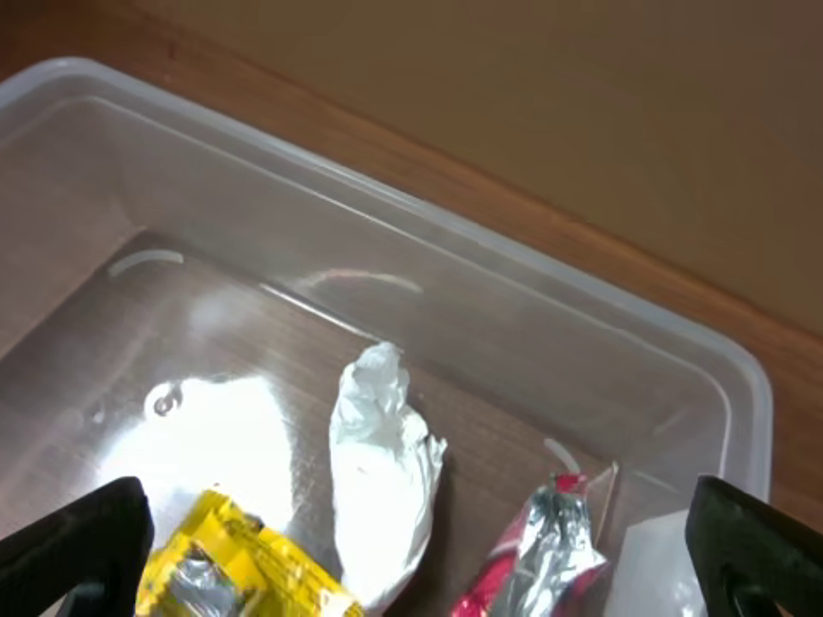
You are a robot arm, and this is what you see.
The fingertips would draw level with the tissue after a forward move of 9.9 centimeters.
Centering the tool tip on the tissue calls for a sideways translation of 1.6 centimeters left.
